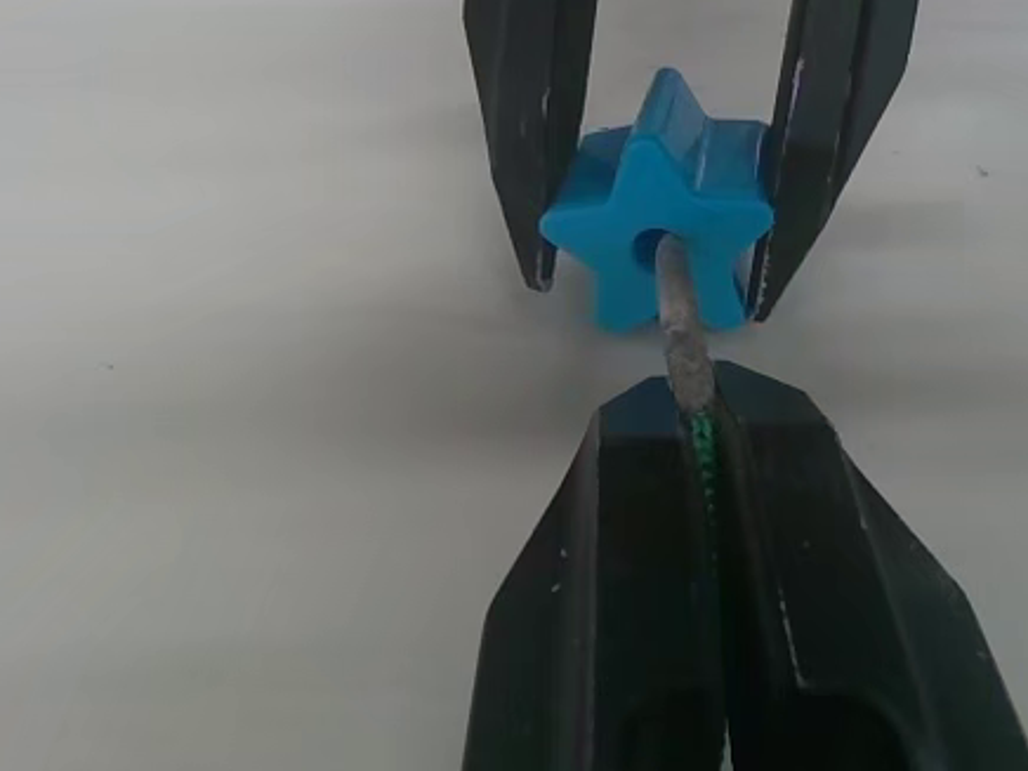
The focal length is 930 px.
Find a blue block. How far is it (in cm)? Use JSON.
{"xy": [680, 170], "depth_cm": 12.1}
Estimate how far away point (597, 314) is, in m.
0.136
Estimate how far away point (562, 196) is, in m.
0.129
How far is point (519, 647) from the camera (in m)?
0.064
